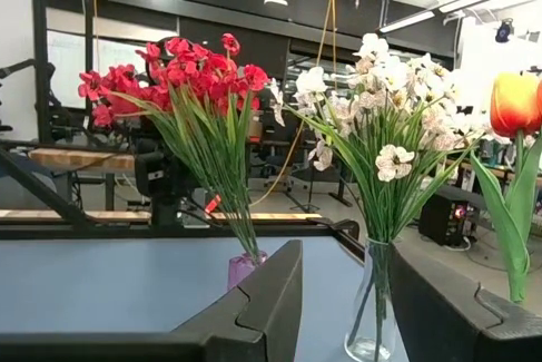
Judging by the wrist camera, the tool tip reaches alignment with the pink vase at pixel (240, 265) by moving down.
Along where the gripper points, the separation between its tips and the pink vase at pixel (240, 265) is 31.2 cm.
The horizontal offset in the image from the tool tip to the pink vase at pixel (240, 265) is 11.4 cm left.
